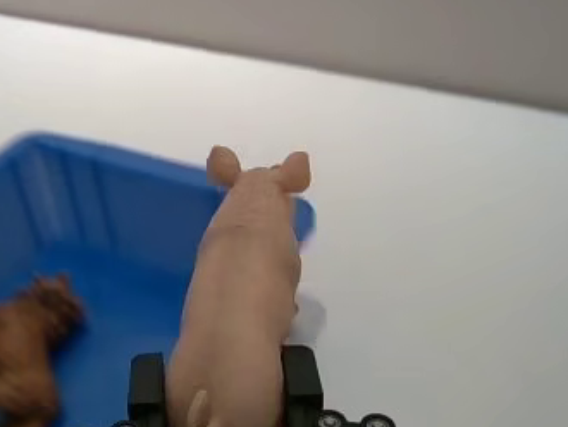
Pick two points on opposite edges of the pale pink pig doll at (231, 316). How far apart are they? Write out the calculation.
Physical size ≈ 2.7 cm
Endpoints: (184, 312), (290, 323)
Size in pixels = √((290 − 184)² + (323 − 312)²) = 107 px
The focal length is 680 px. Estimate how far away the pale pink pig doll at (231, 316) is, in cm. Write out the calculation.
Depth = focal length × physical size ÷ size in pixels = 680 × 2.7 ÷ 107 = 17.2 cm
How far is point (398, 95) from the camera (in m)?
0.519
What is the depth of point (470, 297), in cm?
35.9
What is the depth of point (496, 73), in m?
0.502
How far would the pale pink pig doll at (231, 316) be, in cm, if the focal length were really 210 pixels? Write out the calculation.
Depth = focal length × physical size ÷ size in pixels = 210 × 2.7 ÷ 107 = 5.3 cm
